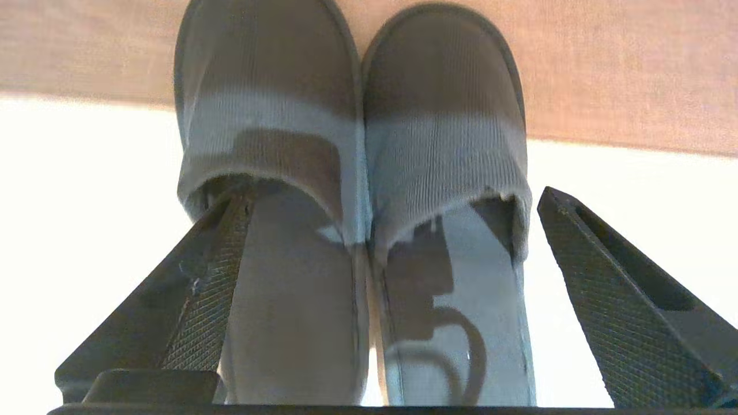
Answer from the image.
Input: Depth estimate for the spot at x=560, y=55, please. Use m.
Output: 0.231 m
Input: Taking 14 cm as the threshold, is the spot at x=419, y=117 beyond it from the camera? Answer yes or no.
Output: Yes
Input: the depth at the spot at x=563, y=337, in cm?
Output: 22.0 cm
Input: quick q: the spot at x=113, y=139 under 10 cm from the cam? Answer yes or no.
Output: No
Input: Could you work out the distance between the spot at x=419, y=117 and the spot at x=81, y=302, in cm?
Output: 19.4 cm
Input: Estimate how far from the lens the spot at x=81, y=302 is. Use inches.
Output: 7.4 in
